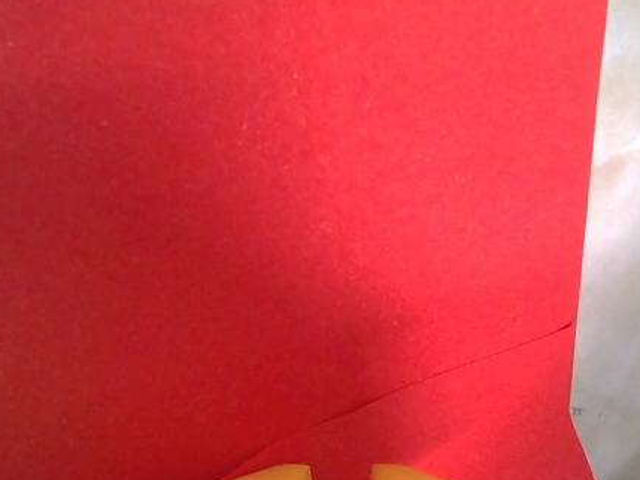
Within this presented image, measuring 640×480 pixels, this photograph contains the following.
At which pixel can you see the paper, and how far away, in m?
(239,182), 0.075 m

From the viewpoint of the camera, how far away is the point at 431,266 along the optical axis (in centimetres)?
9.1

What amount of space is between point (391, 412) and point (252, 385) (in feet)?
0.083

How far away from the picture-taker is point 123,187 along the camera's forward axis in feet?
0.226

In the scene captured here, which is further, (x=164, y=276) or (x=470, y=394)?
(x=470, y=394)

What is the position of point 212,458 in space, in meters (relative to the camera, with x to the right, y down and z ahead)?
(-0.015, 0.031, 0.082)

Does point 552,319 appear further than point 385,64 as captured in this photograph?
Yes

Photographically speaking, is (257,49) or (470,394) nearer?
(257,49)

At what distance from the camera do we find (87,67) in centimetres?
6.4

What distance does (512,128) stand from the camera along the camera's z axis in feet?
0.302

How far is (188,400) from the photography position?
7.8 centimetres

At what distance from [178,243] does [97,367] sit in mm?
18

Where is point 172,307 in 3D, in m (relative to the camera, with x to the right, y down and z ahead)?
(-0.019, 0.009, 0.074)

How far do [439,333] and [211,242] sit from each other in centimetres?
4.2

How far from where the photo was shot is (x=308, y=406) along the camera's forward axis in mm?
87

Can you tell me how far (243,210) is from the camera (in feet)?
0.248

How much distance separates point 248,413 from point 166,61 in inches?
1.88

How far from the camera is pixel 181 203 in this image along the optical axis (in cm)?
7.2
